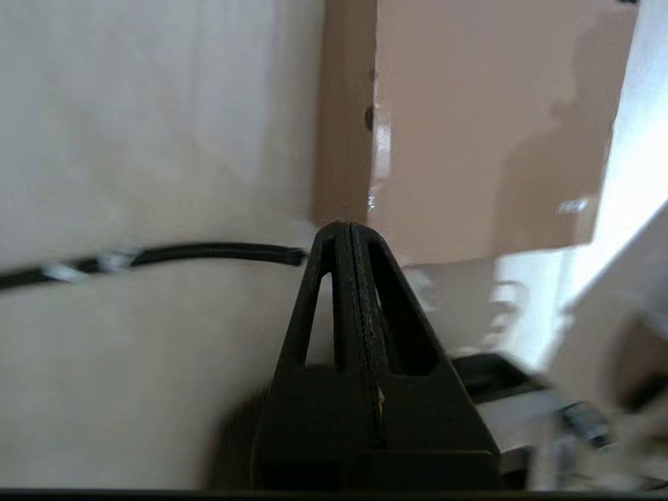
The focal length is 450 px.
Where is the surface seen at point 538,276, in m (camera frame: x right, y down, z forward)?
(0.372, 0.048, 0.847)

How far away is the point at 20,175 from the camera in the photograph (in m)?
0.48

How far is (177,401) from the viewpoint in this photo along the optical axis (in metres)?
0.64

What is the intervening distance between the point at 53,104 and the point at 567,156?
617 mm

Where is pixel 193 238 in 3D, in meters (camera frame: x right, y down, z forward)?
(-0.184, -0.016, 0.580)

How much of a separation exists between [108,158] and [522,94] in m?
0.49

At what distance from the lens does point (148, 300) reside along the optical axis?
58.0 cm

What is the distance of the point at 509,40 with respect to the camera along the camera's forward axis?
51.3 centimetres

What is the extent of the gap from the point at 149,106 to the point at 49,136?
0.368ft

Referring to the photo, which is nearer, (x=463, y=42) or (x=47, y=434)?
(x=463, y=42)

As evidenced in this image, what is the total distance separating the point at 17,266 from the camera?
19.92 inches

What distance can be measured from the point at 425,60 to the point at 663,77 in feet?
2.07

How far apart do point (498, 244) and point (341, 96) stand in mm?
267

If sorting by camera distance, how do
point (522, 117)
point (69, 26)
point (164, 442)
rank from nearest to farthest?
point (69, 26), point (522, 117), point (164, 442)

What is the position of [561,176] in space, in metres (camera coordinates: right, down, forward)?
(0.293, -0.096, 0.601)

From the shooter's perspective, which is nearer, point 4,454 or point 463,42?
point 463,42

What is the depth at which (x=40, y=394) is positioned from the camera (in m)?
0.56

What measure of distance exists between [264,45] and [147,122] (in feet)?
0.54

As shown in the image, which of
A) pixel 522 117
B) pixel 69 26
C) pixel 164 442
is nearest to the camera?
pixel 69 26

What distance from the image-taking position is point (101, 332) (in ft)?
1.86

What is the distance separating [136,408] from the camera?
0.62 meters

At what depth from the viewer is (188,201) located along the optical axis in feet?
1.84

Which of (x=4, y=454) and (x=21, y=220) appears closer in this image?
(x=21, y=220)
